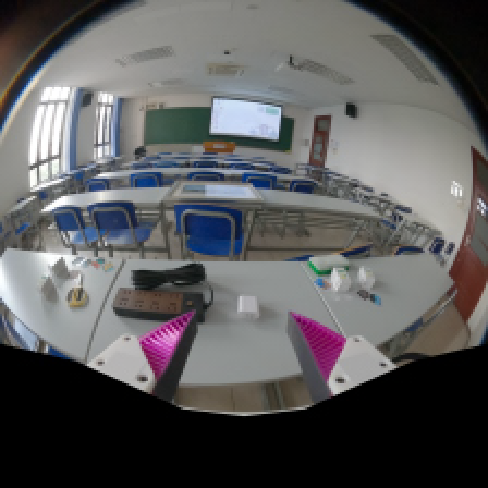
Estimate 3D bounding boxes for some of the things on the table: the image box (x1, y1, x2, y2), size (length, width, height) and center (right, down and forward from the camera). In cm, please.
1. white power adapter: [237, 296, 259, 320]; [5.3, 4.5, 3.1]; [1.0, 15.5, 43.8] cm

